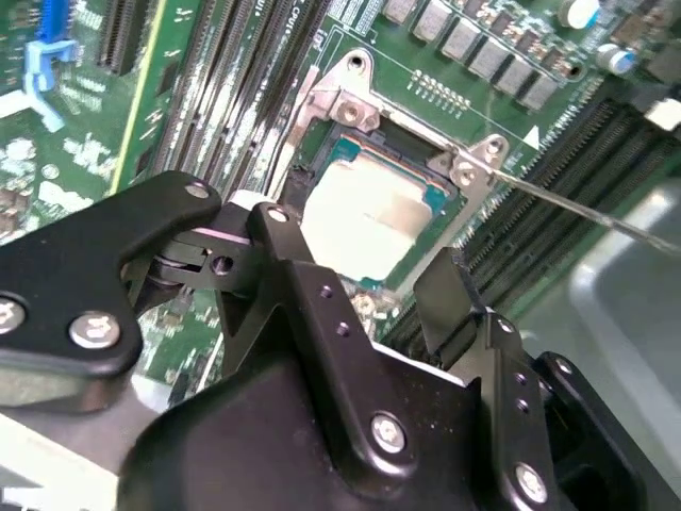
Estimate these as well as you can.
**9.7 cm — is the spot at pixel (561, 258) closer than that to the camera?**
No.

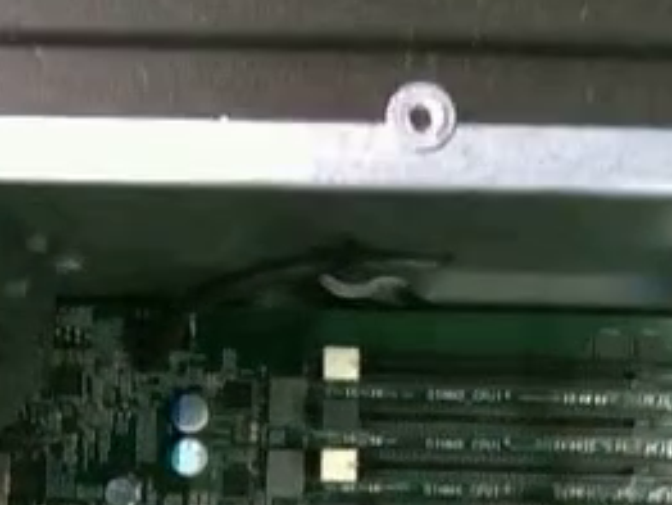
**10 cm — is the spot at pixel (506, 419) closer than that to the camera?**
No.

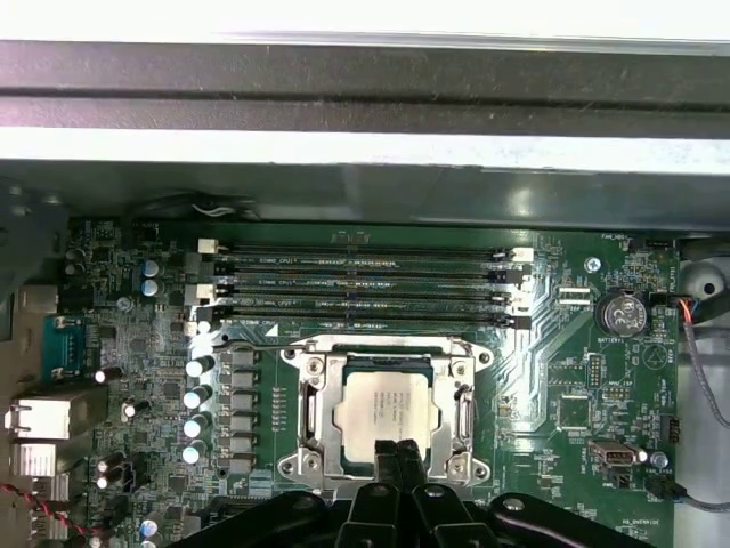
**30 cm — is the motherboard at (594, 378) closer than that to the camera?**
Yes.

